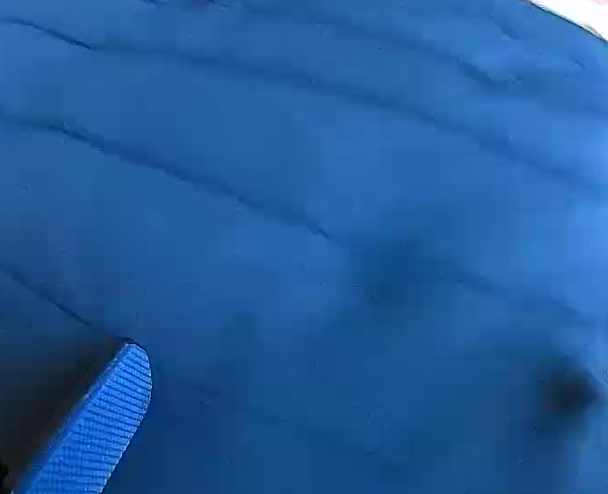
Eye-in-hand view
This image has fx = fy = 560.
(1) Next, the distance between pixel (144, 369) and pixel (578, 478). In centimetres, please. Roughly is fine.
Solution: 10 centimetres
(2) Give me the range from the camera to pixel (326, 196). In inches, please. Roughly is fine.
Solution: 6 inches
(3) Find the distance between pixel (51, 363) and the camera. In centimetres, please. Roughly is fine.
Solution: 12 centimetres
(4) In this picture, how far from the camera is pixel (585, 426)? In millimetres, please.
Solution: 113 millimetres
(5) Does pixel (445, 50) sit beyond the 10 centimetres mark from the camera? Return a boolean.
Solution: True
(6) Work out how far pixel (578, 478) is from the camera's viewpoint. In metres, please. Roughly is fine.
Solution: 0.11 metres
